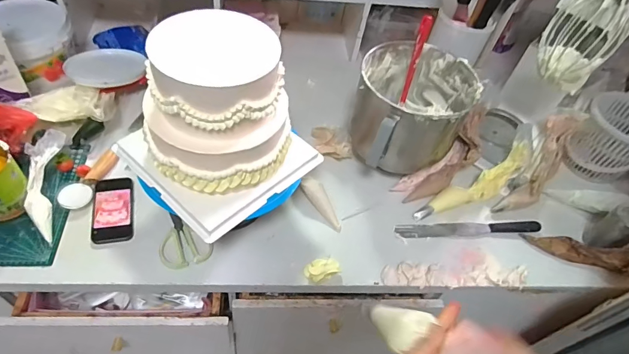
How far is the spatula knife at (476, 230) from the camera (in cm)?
82.4
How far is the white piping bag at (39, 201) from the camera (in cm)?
75.5
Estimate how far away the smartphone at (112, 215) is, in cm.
77.1
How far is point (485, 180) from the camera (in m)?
0.82
